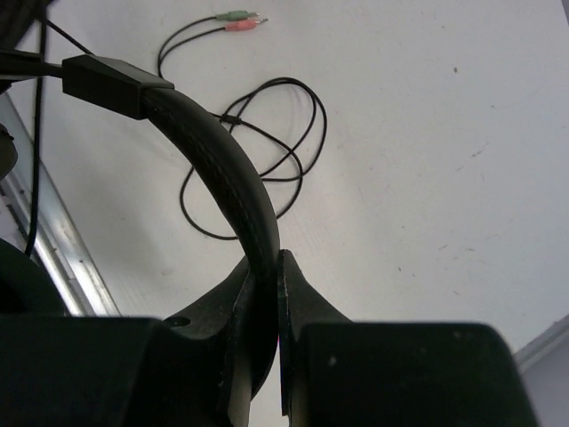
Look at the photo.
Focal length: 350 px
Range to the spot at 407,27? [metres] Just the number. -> 0.427
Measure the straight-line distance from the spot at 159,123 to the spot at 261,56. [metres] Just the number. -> 0.313
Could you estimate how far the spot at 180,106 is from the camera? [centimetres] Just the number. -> 10.1
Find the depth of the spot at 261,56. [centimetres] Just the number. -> 37.7
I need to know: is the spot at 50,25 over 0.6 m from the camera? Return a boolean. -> false
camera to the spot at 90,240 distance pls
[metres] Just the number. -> 0.331
